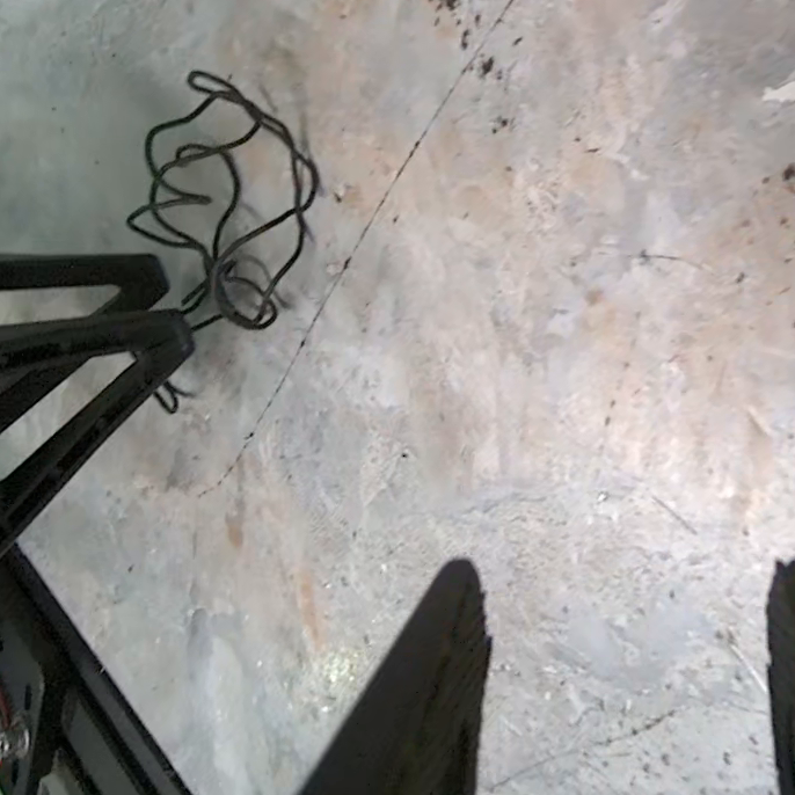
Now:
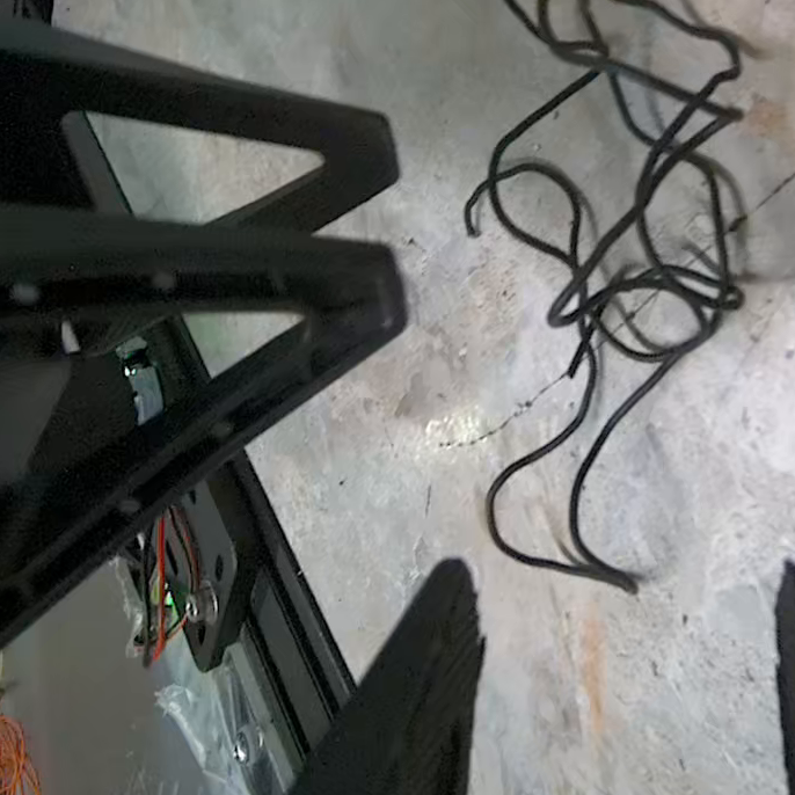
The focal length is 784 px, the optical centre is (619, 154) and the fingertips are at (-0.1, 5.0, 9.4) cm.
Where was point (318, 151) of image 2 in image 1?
[116, 284]
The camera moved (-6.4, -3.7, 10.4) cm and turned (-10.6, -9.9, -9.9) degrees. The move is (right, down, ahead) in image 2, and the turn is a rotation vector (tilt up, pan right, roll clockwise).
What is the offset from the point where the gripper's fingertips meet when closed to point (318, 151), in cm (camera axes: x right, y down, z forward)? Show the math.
In image 1: (116, 284)
Lens distortion: small, but non-square pixels can throw off triangulation
Depth by eye ≈ 15.9 cm
Right of the camera = (x - centre x) · depth / focal length = (318 - 619) · 15.9 / 784 = -6.1 cm
Down from the camera = (y - centre y) · depth / focal length = (151 - 154) · 15.9 / 784 = -0.1 cm
From the fingertips = (right, down, depth) - fingertips = (-6.1, -0.1, 15.9) - (-0.1, 5.0, 9.4) = (-6.0, -5.1, 6.5) cm
Between the fingers? no
